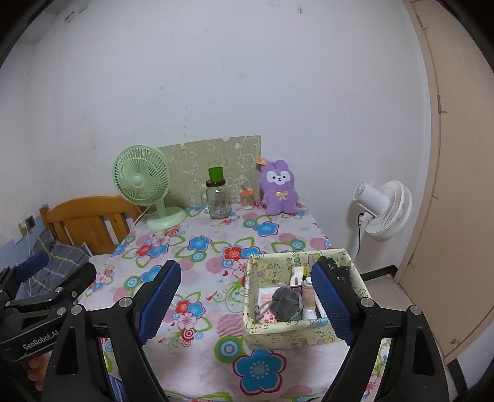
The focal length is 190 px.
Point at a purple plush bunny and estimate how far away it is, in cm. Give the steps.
Position in the image: (277, 182)
Edges: (262, 190), (294, 185)
Size in the image = √((294 − 262)² + (190 − 185)²) = 32 px
Physical size ≈ 12.3 cm
Depth = focal length × physical size / size in the image = 190 × 12.3 / 32 = 73.0 cm
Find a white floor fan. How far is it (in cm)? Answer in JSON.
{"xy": [386, 205], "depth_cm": 64.7}
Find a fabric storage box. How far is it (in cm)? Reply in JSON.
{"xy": [266, 270], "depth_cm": 35.8}
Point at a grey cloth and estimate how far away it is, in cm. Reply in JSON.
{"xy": [285, 306], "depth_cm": 26.7}
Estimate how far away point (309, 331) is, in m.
0.22
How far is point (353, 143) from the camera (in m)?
0.73
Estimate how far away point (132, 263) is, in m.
0.49
